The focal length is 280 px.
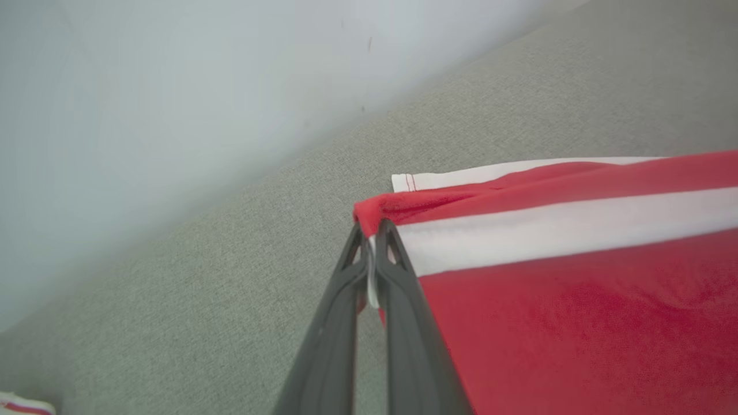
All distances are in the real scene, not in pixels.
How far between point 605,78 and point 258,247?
39.0 centimetres

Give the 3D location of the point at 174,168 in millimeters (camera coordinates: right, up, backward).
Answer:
(-242, 63, -342)

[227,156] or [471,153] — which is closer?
[471,153]

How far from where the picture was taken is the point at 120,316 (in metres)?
0.210

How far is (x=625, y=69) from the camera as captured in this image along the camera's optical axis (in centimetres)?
29.2

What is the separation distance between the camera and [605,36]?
337 mm

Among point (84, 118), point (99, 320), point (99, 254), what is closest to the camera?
point (99, 320)

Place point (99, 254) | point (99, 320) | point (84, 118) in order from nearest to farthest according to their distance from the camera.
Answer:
point (99, 320), point (84, 118), point (99, 254)

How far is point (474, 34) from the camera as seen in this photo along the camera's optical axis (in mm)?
462

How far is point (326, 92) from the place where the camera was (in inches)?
15.32

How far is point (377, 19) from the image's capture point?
35.7cm

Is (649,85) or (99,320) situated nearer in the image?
(99,320)

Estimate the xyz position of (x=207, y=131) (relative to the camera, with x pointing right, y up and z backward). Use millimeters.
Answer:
(-196, 107, -334)

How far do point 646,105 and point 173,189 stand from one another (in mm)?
540

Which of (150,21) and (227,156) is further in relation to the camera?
(227,156)

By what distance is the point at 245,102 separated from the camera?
33.7 centimetres

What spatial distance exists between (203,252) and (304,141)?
244 mm

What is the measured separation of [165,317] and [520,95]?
379mm

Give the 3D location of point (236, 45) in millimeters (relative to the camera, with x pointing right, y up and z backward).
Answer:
(-142, 186, -291)

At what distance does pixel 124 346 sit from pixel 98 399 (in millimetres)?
35

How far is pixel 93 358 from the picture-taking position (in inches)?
7.62

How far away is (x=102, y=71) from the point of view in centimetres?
24.4

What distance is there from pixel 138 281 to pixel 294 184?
154 mm
